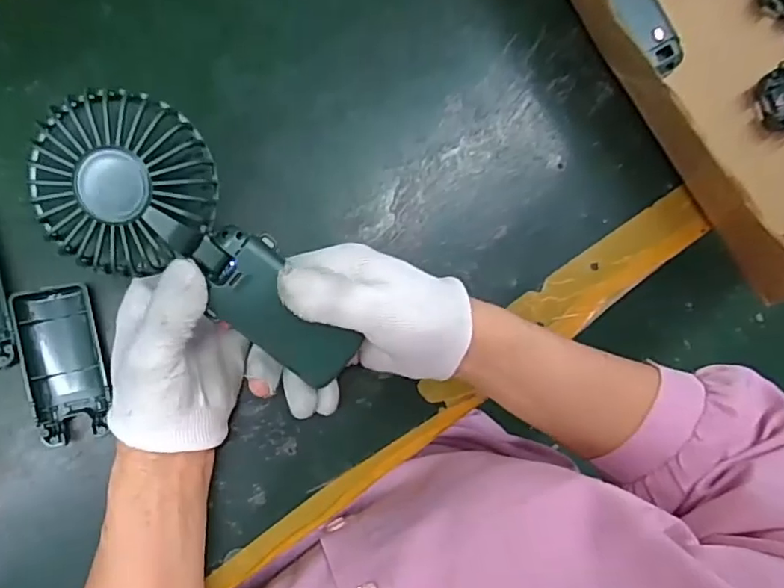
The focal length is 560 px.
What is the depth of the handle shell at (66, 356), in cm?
34.3
